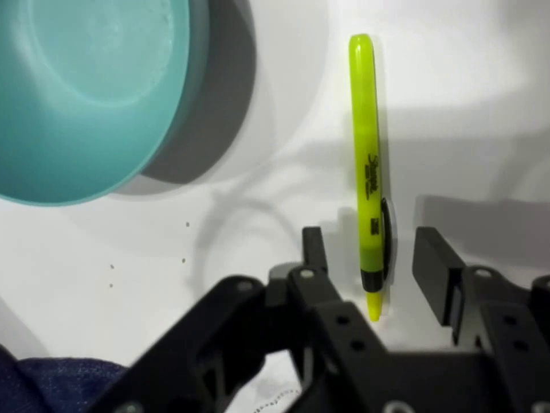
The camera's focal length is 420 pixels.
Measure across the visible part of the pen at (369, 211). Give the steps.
Physical span ≈ 15.8 cm
Edge pixels: (360, 34), (375, 321)
Span in the image = √((375 − 360)² + (321 − 34)²) = 287 px
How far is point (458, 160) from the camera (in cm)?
21.6
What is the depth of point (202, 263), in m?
0.270
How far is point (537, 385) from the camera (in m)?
0.075
